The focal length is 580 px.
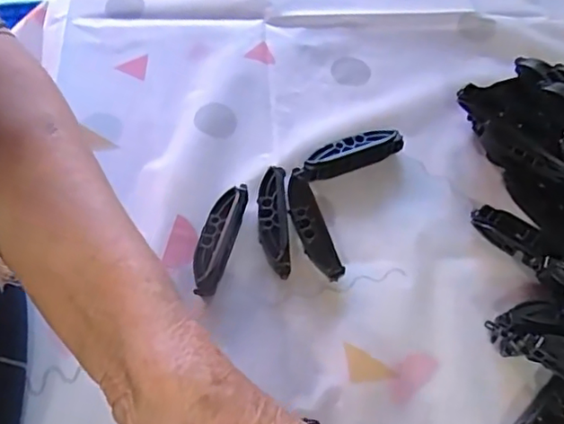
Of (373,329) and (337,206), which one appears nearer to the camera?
(373,329)

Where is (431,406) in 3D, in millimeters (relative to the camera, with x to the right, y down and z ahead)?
(87, 114, 339)

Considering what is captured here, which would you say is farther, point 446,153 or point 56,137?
point 446,153

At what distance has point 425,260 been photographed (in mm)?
387

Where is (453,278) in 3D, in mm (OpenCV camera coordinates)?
(113, 44, 383)

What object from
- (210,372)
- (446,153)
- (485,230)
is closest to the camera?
(210,372)

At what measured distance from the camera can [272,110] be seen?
0.450 m

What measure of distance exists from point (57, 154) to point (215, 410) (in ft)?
0.471

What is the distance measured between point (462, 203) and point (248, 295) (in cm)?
16.6

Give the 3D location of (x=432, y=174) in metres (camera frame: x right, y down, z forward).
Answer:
(0.110, -0.027, 0.425)

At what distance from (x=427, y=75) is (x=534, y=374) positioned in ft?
0.807

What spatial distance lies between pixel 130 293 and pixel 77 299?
29 millimetres

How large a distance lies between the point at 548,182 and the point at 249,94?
0.745 feet

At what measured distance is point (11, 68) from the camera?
29.4 cm

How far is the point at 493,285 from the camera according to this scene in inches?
15.14

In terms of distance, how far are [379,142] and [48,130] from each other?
0.761 ft

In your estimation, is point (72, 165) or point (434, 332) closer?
point (72, 165)

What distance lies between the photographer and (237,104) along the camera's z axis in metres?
0.446

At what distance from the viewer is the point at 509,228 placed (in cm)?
39.2

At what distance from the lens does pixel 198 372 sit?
219mm

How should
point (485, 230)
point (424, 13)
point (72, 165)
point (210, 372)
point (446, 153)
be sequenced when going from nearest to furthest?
point (210, 372)
point (72, 165)
point (485, 230)
point (446, 153)
point (424, 13)

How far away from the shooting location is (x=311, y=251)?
374 millimetres

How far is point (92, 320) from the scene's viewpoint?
0.802 feet
